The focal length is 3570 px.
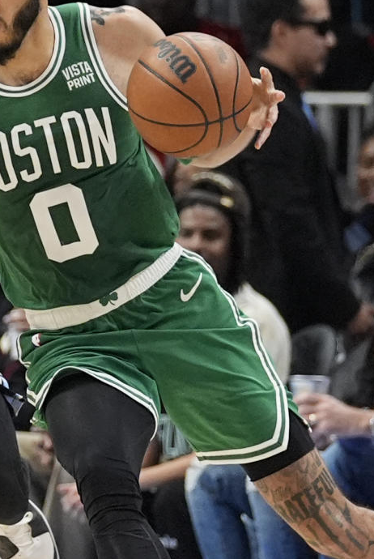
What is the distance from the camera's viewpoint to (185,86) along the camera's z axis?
829cm

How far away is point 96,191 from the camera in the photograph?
347 inches

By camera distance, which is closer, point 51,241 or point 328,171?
point 51,241

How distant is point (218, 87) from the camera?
27.6 feet

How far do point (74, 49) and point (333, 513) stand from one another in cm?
132

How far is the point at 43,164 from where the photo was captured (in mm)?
8758

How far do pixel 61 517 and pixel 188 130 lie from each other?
20.2 feet

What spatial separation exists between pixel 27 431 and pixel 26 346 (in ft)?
21.6

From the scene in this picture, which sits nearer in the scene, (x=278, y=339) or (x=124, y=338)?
(x=124, y=338)

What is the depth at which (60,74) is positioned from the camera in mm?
8808

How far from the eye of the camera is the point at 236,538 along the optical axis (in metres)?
13.5

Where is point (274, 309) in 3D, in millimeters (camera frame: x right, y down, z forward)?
(346, 116, 14069)

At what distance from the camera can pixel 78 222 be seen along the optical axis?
28.8 feet

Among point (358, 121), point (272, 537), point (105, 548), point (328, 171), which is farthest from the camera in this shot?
point (358, 121)

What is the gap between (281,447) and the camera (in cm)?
873

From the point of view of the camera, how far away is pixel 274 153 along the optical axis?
15.7 meters

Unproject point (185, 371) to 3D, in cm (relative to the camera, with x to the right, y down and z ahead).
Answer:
(0, 22, 875)

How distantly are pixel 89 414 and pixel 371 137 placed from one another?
8.91m

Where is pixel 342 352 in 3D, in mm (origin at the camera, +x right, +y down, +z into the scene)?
(658, 308, 15189)

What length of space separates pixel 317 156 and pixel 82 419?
7435 mm

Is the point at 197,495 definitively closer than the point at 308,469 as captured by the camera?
No

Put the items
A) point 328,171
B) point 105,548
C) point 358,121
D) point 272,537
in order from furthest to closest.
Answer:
point 358,121 > point 328,171 > point 272,537 > point 105,548

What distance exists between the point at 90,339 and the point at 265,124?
0.69 meters
